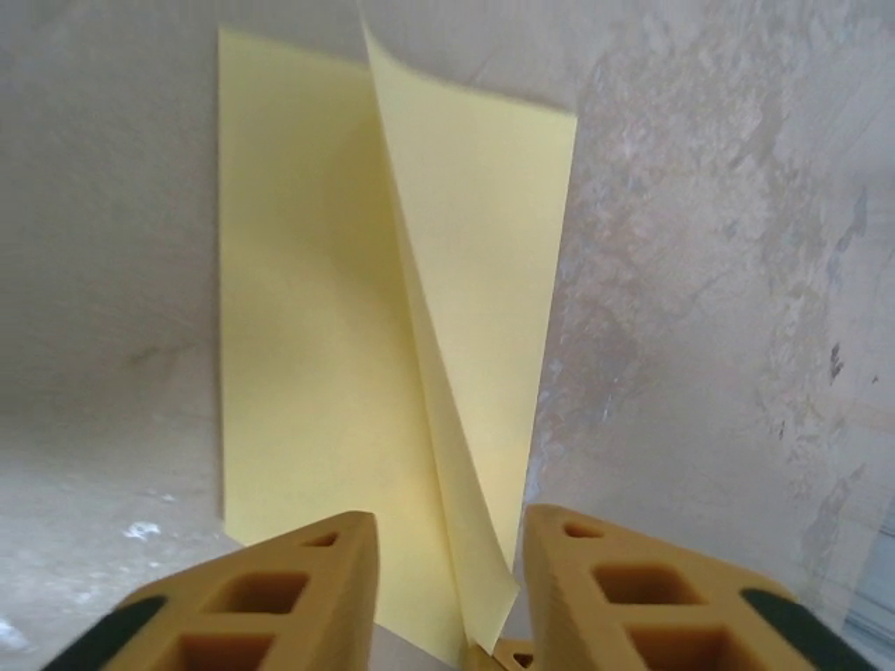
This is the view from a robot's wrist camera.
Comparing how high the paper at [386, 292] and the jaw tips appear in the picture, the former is higher.
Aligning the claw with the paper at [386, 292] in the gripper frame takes 15 millimetres to the left and 22 millimetres up.
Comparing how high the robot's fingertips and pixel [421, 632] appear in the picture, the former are higher.
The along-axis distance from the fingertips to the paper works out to 54 millimetres.
